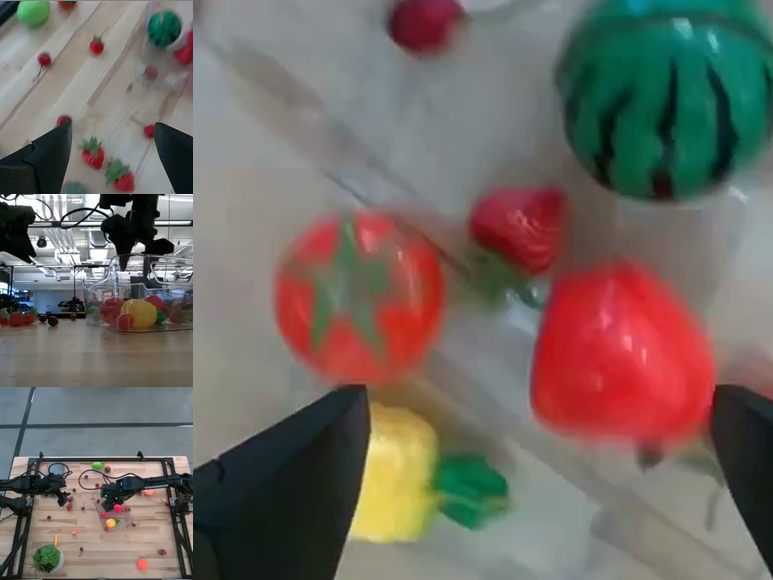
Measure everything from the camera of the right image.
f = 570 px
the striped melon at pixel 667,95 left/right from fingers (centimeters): 3 right
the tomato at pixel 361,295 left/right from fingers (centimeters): 5 left
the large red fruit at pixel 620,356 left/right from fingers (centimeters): 2 right
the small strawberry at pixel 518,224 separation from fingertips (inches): 4
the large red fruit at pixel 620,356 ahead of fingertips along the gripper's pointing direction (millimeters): 47
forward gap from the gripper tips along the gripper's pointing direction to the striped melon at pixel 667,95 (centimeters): 5
